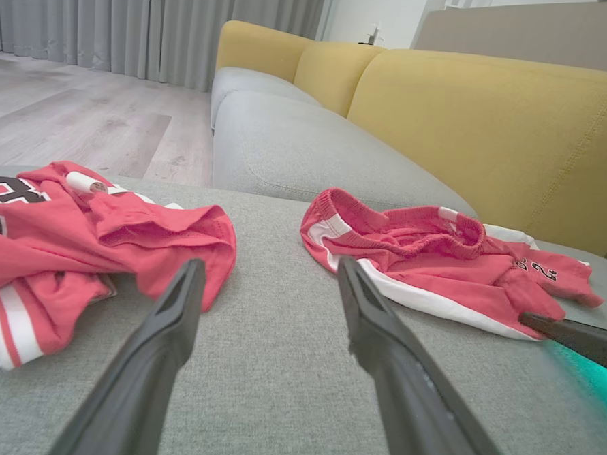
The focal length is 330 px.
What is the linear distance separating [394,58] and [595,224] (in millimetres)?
961

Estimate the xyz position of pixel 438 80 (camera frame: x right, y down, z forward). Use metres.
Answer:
(0.412, -0.453, 1.075)

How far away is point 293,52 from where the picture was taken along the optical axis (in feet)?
8.524

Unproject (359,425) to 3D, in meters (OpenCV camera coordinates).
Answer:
(0.031, 0.109, 0.180)

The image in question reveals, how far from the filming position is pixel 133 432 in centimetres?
5.3

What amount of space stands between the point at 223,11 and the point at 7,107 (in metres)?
2.245

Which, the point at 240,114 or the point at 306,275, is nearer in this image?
the point at 306,275

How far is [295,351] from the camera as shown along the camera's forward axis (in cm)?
20.9

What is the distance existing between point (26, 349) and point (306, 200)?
0.515m

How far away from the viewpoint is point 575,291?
0.360m

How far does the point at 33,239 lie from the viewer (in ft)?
0.566

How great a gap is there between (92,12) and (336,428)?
3844 millimetres

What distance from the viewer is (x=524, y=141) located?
30.19 inches

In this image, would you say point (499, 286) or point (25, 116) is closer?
point (499, 286)

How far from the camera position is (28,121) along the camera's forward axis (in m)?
1.441

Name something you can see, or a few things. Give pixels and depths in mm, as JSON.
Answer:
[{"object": "grey sofa seat", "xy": [298, 148], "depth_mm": 755}, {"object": "jersey", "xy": [38, 242], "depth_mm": 171}]

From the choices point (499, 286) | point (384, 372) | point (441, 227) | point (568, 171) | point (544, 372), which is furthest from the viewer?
point (568, 171)

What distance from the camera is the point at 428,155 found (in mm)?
1054
